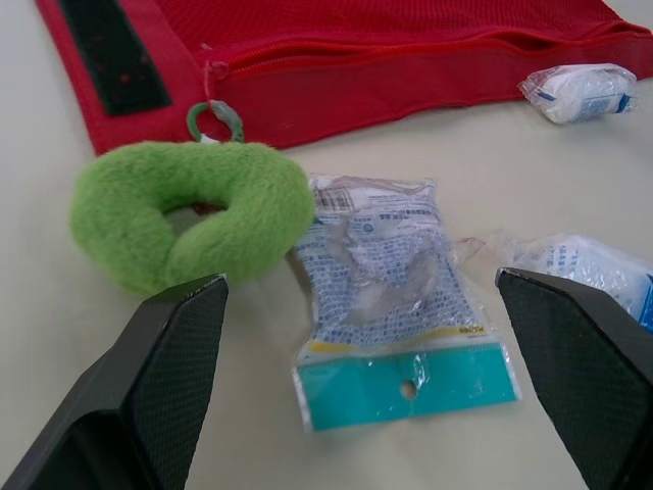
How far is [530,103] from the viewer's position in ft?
0.865

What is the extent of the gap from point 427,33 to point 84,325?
0.254 meters

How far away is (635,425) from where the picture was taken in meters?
0.059

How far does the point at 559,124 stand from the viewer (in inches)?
10.28

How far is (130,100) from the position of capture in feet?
0.508

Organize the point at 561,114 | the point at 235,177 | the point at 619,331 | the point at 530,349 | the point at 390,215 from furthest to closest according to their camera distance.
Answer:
the point at 561,114 → the point at 390,215 → the point at 235,177 → the point at 530,349 → the point at 619,331

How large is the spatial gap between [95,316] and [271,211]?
5.5cm

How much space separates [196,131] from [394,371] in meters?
0.111

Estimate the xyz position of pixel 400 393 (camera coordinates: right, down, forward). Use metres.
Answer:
(0.023, 0.047, 0.130)

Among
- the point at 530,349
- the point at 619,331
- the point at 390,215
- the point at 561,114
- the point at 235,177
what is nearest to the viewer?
the point at 619,331

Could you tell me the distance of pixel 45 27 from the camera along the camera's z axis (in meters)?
0.171

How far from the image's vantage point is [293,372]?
4.83 inches

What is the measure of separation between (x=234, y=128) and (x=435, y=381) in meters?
0.118

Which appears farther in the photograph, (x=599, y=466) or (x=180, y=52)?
(x=180, y=52)

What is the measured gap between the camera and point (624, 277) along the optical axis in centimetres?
18.8

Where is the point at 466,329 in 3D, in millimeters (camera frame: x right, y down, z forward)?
(52, 31, 149)

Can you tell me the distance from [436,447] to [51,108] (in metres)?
0.178

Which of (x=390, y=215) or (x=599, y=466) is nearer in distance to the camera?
(x=599, y=466)

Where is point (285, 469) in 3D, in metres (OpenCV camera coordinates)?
(-0.011, 0.059, 0.105)

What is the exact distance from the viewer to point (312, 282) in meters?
0.138

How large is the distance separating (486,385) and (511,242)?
0.072 meters

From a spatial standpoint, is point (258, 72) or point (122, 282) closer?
point (122, 282)

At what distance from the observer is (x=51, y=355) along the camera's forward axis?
0.102m
